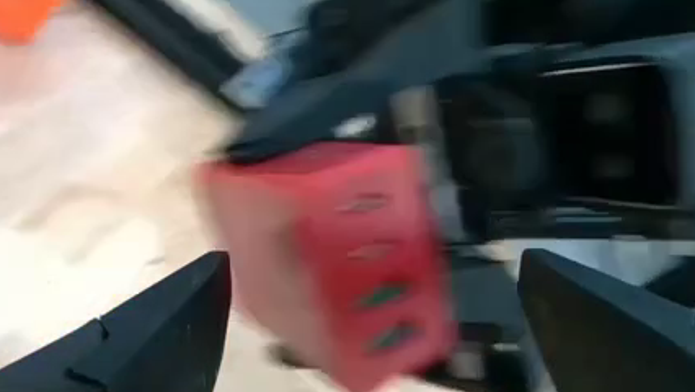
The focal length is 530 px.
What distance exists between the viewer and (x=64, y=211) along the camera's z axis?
32.5 cm

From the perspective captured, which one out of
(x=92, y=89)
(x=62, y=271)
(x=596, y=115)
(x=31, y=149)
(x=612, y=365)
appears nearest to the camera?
(x=612, y=365)

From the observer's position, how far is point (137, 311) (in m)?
0.077

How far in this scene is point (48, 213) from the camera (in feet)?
1.042

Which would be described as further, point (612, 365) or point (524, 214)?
point (524, 214)

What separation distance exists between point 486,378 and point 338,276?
4.42 inches

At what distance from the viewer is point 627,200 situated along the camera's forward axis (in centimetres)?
16.3

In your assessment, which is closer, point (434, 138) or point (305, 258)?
point (305, 258)

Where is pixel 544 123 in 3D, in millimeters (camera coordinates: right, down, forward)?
(62, -23, 169)

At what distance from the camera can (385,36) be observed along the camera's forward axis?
14.4 centimetres

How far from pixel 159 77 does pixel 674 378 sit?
0.472 m

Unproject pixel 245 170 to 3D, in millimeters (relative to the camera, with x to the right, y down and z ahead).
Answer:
(-23, -6, 116)

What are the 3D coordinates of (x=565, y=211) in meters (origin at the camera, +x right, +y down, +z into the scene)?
(0.071, 0.005, 0.176)

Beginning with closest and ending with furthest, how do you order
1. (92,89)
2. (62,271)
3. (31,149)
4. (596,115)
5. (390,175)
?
(390,175), (596,115), (62,271), (31,149), (92,89)

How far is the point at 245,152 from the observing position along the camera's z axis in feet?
0.391

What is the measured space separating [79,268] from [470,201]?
0.790 ft

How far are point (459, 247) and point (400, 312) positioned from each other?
0.254 ft

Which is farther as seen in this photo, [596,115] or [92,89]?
[92,89]

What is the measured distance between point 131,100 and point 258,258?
0.364 meters

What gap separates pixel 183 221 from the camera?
383 millimetres

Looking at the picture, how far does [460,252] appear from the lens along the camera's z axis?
17.6 cm

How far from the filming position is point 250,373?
33.8 centimetres

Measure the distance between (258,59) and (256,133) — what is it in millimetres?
474
